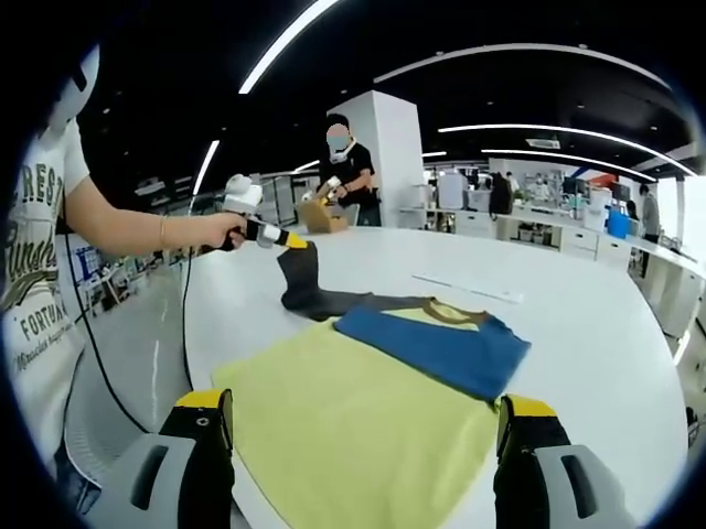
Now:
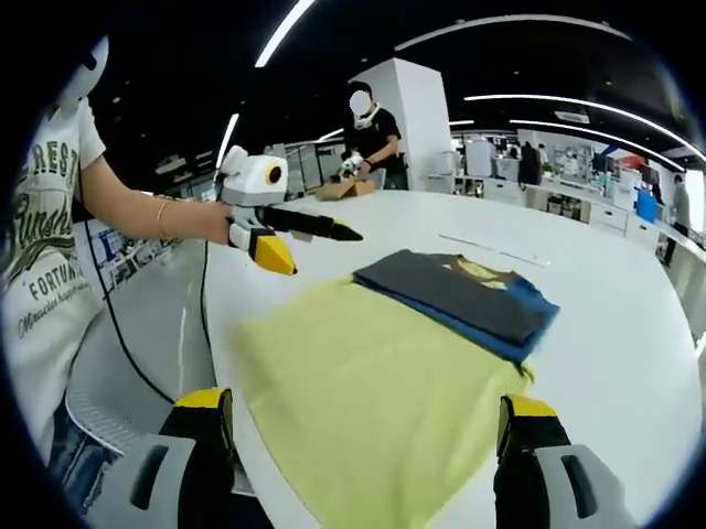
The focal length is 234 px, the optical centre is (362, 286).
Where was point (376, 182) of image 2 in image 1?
[350, 218]
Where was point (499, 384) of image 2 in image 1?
[473, 423]
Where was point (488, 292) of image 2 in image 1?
[460, 335]
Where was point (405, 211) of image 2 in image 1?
[378, 250]
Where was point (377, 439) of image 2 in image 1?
[364, 479]
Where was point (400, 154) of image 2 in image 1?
[374, 189]
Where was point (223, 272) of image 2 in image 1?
[200, 311]
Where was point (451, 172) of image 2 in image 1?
[423, 205]
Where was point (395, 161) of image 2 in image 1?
[368, 196]
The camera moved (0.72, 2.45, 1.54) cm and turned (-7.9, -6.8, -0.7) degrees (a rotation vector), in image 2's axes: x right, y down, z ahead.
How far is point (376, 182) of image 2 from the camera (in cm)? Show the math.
Same point in image 1: (350, 218)
Lens distortion: too large to triangulate
Depth by eye ≈ 152.9 cm
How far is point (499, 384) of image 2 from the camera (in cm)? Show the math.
Same point in image 1: (473, 423)
Lens distortion: too large to triangulate
Depth by eye ≈ 18.9 cm
